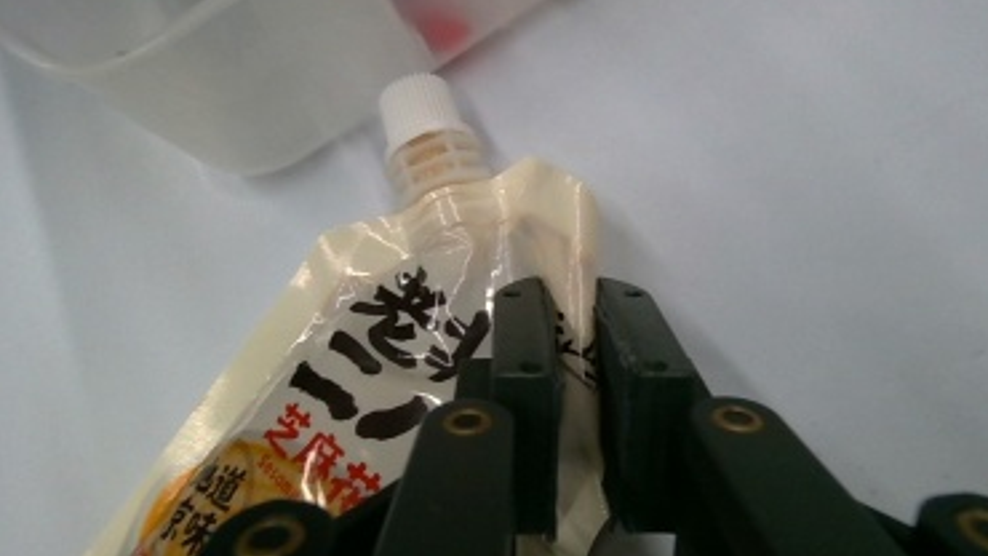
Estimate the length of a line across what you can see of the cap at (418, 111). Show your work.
Actual size ~ 1.5 cm
Edge pixels: (385, 122), (453, 100)
Size in the image = sqrt((453 - 385)**2 + (122 - 100)**2) = 71 px
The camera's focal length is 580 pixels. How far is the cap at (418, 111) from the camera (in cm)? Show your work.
Distance = focal length * actual size / size in the image = 580 * 1.5 / 71 = 12.3 cm
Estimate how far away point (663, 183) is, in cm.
12.6
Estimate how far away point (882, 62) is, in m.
0.126
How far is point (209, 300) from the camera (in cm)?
13.9
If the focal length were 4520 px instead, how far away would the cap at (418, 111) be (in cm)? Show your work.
Distance = focal length * actual size / size in the image = 4520 * 1.5 / 71 = 95.5 cm
